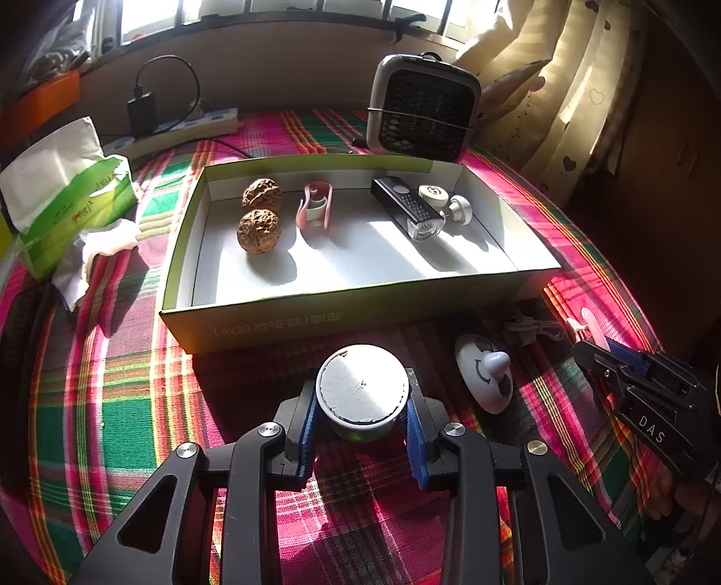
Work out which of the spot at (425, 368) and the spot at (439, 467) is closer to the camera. Looks like the spot at (439, 467).
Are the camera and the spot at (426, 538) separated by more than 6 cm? yep
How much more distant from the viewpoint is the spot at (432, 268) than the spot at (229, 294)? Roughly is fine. Looks like 4 cm.
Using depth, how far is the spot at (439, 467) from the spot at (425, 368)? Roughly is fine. My estimate is 8 cm.
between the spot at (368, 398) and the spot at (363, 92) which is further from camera The spot at (363, 92) is more distant.
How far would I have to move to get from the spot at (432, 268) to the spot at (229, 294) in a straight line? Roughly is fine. About 13 cm apart.
